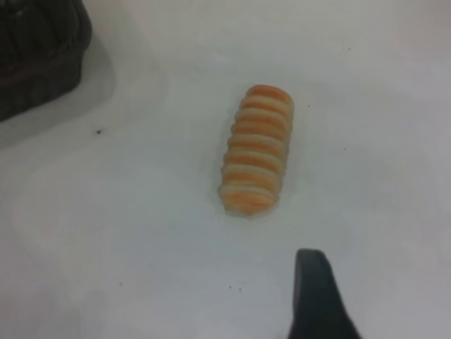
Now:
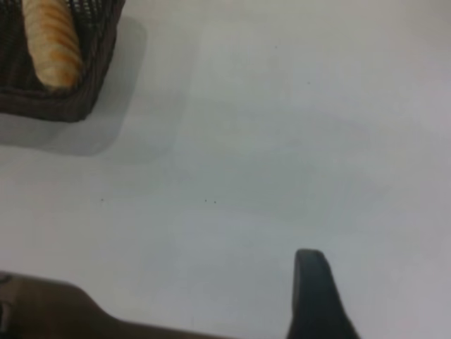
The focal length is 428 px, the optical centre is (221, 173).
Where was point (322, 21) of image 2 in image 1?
[360, 76]
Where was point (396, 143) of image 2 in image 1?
[441, 224]
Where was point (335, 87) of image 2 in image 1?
[373, 154]
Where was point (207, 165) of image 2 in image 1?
[232, 245]
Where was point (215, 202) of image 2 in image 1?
[240, 289]
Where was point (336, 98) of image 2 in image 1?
[374, 168]
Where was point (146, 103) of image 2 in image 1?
[168, 172]
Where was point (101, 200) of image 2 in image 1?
[120, 284]
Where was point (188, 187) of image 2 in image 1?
[211, 271]
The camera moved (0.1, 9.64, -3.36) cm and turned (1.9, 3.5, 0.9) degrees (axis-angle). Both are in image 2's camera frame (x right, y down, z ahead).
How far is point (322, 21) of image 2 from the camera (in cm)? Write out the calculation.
Match in image 1: (360, 76)
Lens distortion: small
With the camera's turn undone = (360, 76) rotated by (-1.9, -3.5, -0.9) degrees = (329, 90)
Shift in y = 90 − 21 = 69 px
Pixels from centre = 90 − 173 = -83 px
Depth = (focal length × move down − pixels from centre × move ahead) ÷ shift = (428 × 9.64 − (-83) × (-3.36)) ÷ 69 = (4125.92 − 278.88) ÷ 69 = 3847.04 ÷ 69 = 55.8 cm
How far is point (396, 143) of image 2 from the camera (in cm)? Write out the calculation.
Match in image 1: (441, 224)
Lens distortion: small
With the camera's turn undone = (441, 224) rotated by (-1.9, -3.5, -0.9) degrees = (411, 234)
Shift in y = 234 − 143 = 91 px
Pixels from centre = 234 − 173 = 61 px
Depth = (focal length × move down − pixels from centre × move ahead) ÷ shift = (428 × 9.64 − 61 × (-3.36)) ÷ 91 = (4125.92 − (-204.96)) ÷ 91 = 4330.88 ÷ 91 = 47.6 cm
